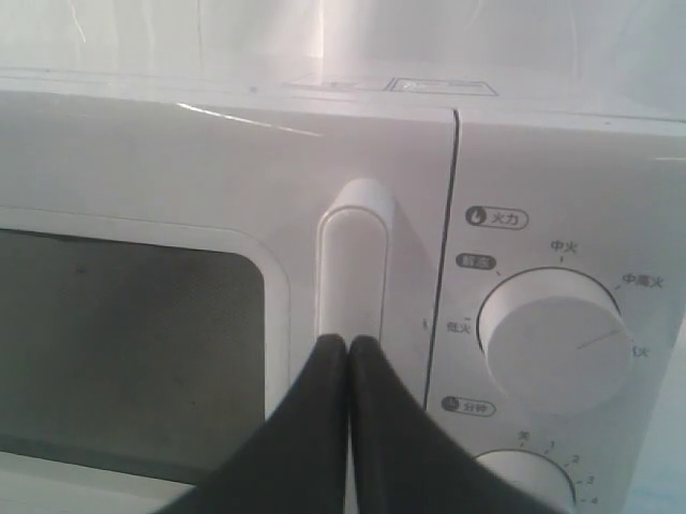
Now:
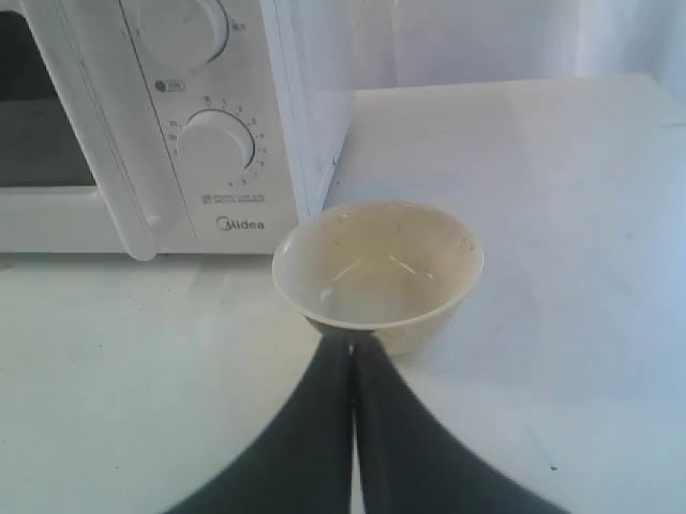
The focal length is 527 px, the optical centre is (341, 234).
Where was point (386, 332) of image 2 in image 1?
out of view
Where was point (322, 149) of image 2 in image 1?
hidden
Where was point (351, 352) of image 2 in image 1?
on the gripper
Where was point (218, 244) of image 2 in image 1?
out of view
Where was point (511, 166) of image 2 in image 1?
out of view
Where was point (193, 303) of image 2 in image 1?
out of view
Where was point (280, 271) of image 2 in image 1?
out of view
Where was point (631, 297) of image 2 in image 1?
out of view
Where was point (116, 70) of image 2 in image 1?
hidden
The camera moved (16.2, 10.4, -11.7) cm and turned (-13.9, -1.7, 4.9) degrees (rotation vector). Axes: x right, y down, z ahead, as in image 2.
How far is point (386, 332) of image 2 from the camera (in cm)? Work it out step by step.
Same point in image 1: out of view, so can't triangulate
Estimated depth ≈ 27.6 cm
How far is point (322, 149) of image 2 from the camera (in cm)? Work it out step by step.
Same point in image 1: hidden, so can't triangulate
Estimated depth ≈ 45.0 cm
